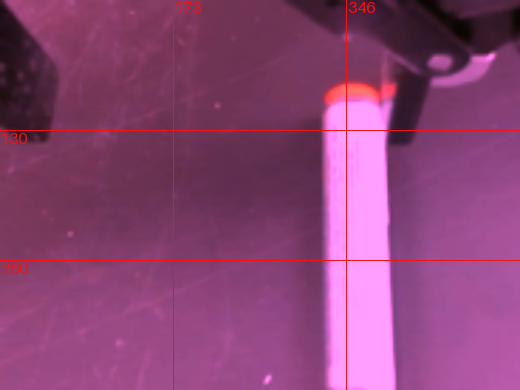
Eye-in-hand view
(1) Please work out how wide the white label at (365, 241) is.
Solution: 1.7 centimetres
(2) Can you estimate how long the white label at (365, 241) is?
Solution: 8.1 centimetres
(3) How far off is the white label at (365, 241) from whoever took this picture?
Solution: 16.7 centimetres
